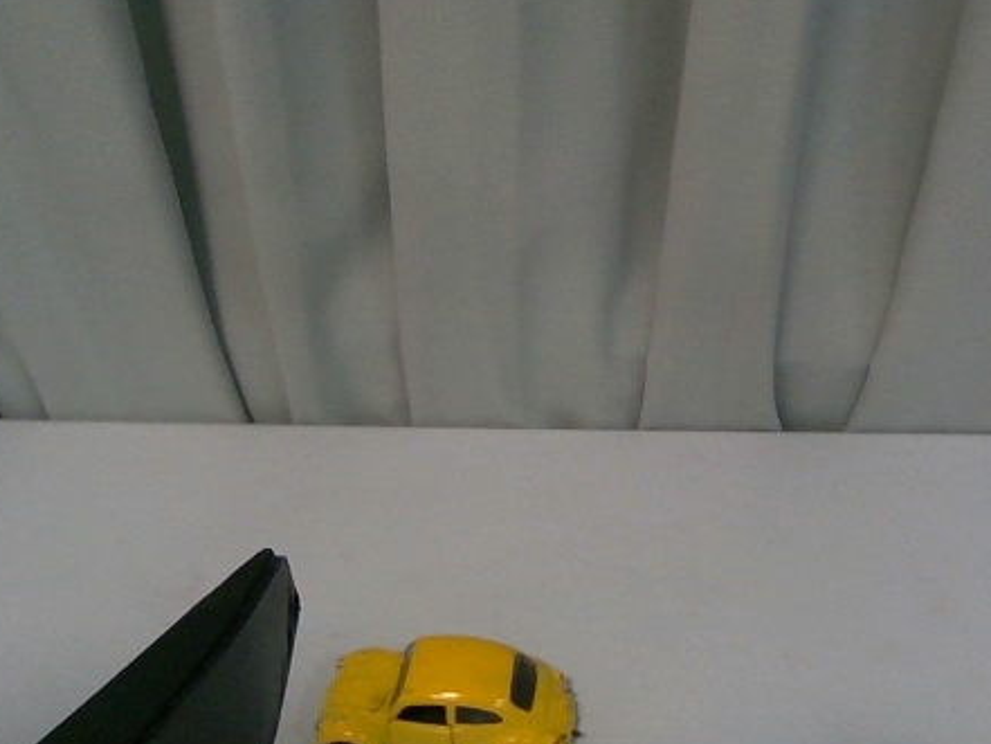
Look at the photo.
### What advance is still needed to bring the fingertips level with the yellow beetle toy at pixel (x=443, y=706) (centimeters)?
16 cm

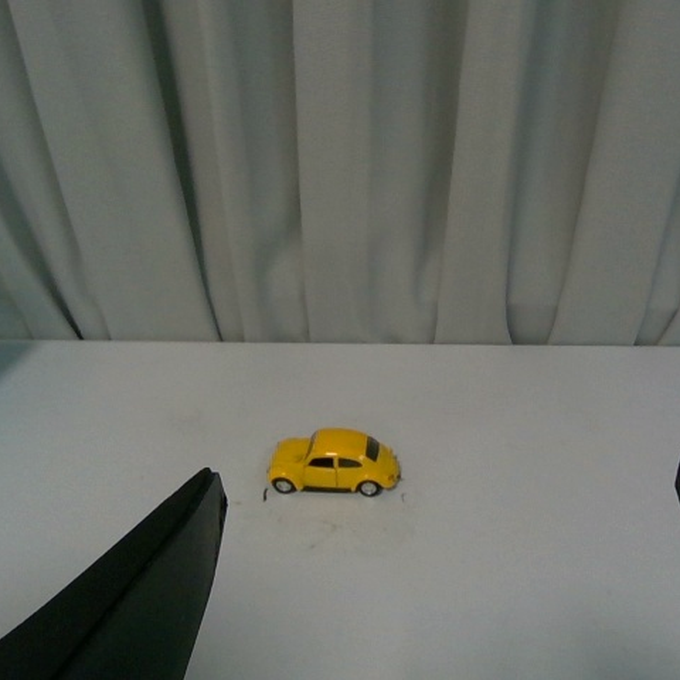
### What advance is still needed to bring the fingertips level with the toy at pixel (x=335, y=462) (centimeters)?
24 cm

